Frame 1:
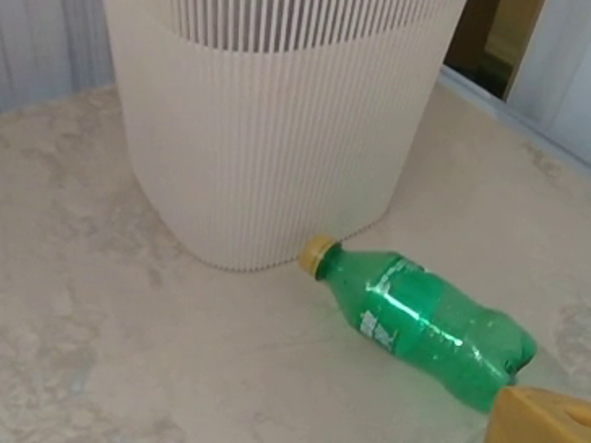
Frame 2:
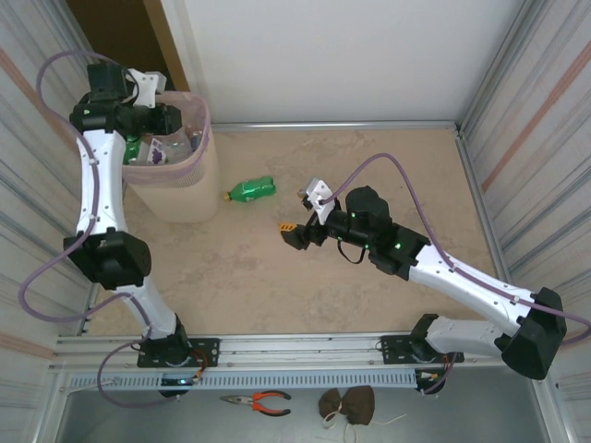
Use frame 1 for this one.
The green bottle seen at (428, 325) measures 2 inches across.
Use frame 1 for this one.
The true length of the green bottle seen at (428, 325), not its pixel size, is 6 inches.
